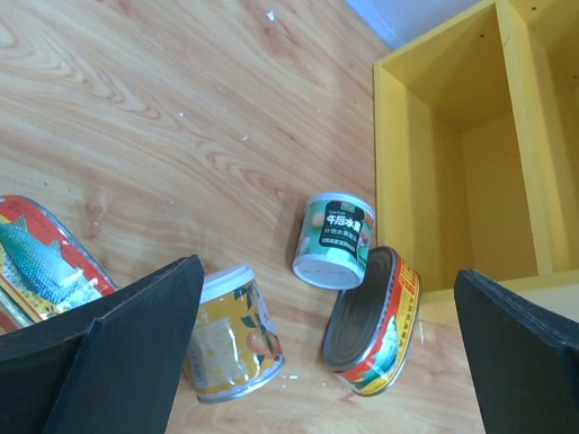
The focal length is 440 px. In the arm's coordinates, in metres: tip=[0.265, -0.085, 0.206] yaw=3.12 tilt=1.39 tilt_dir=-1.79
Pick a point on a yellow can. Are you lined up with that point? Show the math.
Yellow can: at (235, 356)
Going straight down, the gripper lands at: (97, 337)
Gap right in the image ≈ 0.064 m
Gap up in the image ≈ -0.009 m
Image right, in the arm's axes = (cos(yaw), sin(yaw)) = (cos(3.12), sin(3.12)) = (-1.000, 0.022)
Image up, in the arm's axes = (-sin(yaw), cos(yaw)) = (-0.022, -1.000)
Move = gap right · image right + gap up · image up = 0.064 · (-1.000, 0.022) + (-0.009) · (-0.022, -1.000) = (-0.064, 0.010) m
Target = tip + move = (0.265, -0.085) + (-0.064, 0.010) = (0.201, -0.075) m
Length of the move = √((-0.064)² + 0.010²) = 0.065 m
Lined up (within 0.02 m)? 0.065 ≥ 0.02, so no
